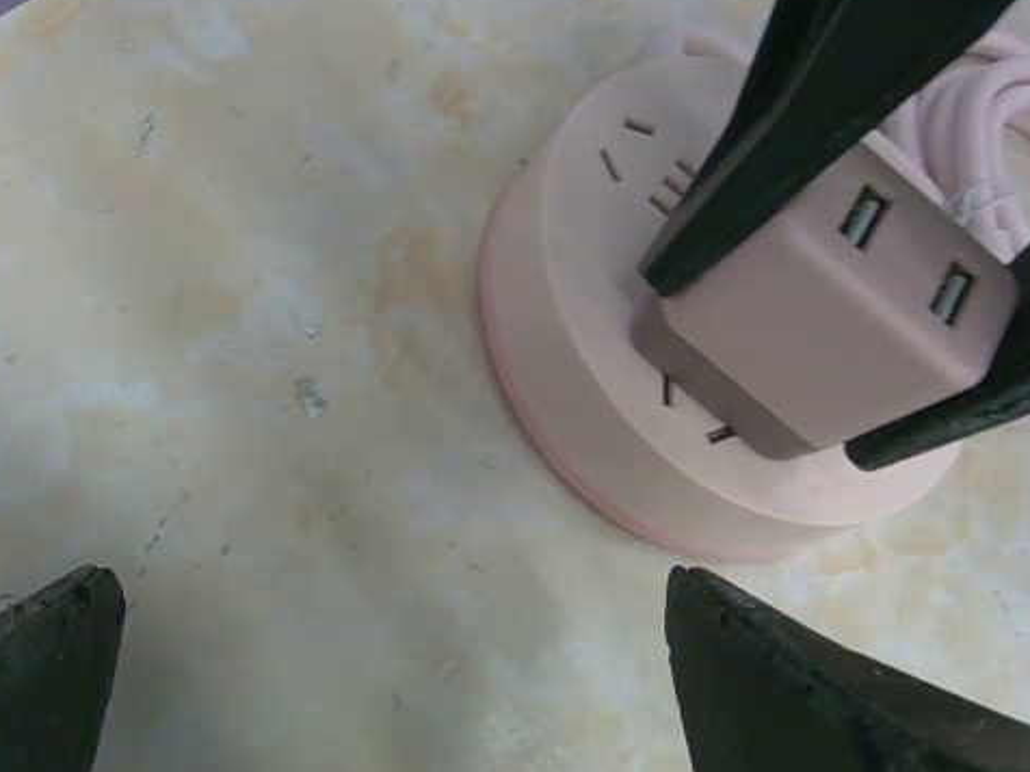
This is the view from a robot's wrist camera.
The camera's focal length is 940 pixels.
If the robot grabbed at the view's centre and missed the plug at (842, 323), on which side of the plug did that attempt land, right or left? left
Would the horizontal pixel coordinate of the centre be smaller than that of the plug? yes
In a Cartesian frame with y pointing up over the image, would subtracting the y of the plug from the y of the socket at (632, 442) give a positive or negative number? negative
